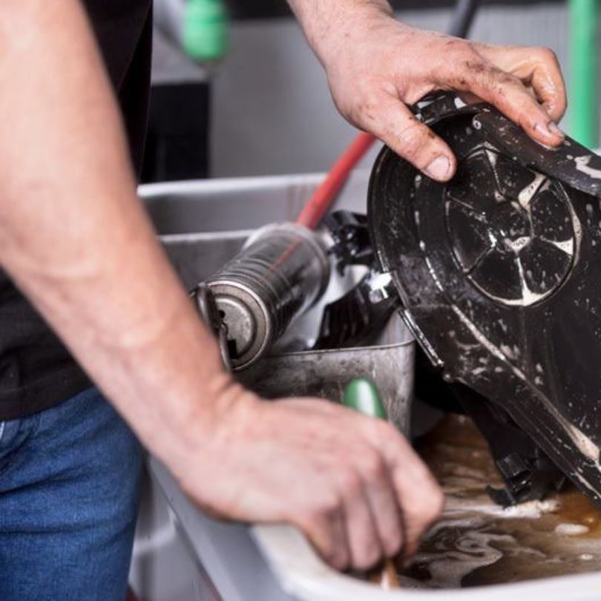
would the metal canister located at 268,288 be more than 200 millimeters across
no

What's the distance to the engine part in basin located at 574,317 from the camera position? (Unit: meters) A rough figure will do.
1.55 meters

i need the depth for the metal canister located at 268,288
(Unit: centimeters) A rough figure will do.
163 centimeters

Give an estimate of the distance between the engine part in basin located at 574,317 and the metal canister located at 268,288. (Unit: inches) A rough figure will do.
10 inches

